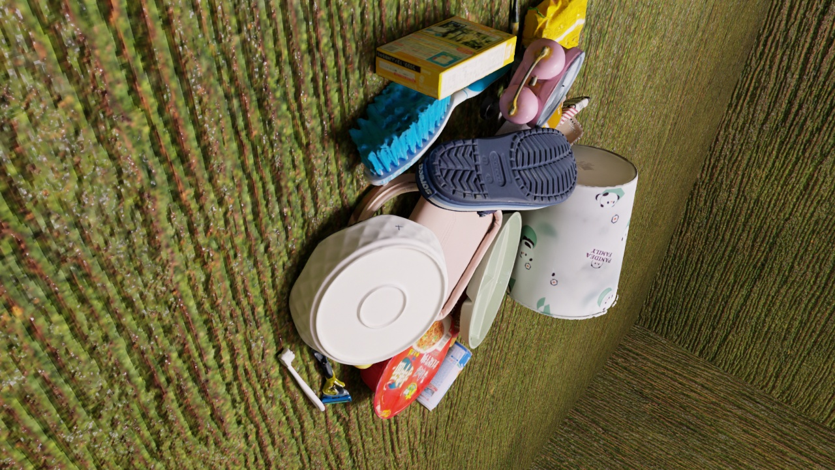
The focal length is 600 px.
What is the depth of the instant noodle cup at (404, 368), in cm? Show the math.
Edges: (370, 388), (458, 330)
Actual size ≈ 16.5 cm
Size in the image = √((458 - 370)² + (388 - 330)²) = 105 px
Depth = focal length × actual size / size in the image = 600 × 16.5 / 105 = 94.3 cm
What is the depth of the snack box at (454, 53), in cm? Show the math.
Edges: (389, 80), (507, 33)
Actual size ≈ 13.5 cm
Size in the image = √((507 - 389)² + (80 - 33)²) = 127 px
Depth = focal length × actual size / size in the image = 600 × 13.5 / 127 = 63.8 cm
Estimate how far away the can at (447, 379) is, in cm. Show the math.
Edges: (464, 346), (424, 406)
Actual size ≈ 13.7 cm
Size in the image = √((464 - 424)² + (406 - 346)²) = 72 px
Depth = focal length × actual size / size in the image = 600 × 13.7 / 72 = 114.2 cm
